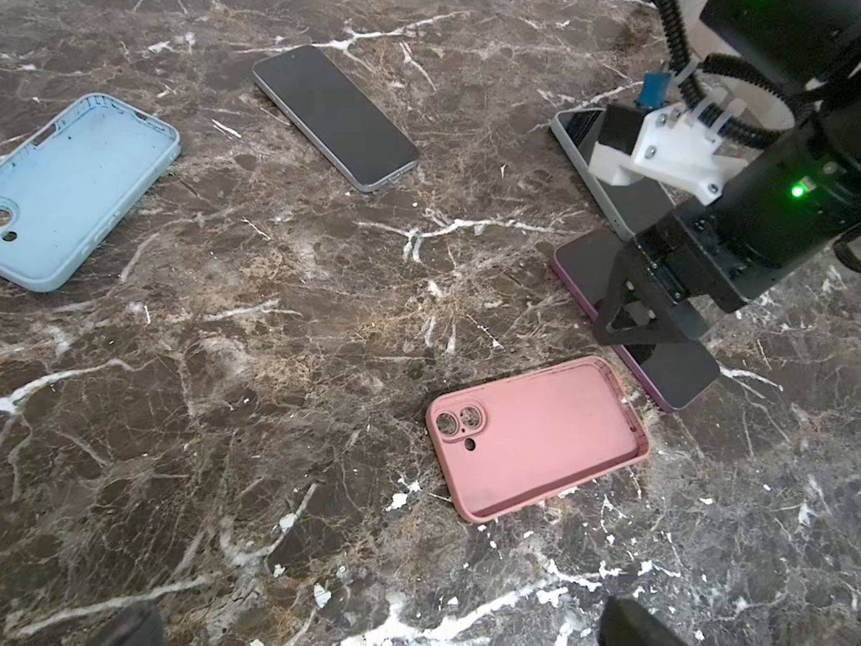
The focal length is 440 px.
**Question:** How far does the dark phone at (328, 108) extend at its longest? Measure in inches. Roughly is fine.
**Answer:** 6

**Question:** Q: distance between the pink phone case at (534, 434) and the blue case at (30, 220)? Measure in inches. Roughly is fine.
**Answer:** 14

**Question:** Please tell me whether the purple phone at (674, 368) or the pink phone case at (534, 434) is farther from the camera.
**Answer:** purple phone

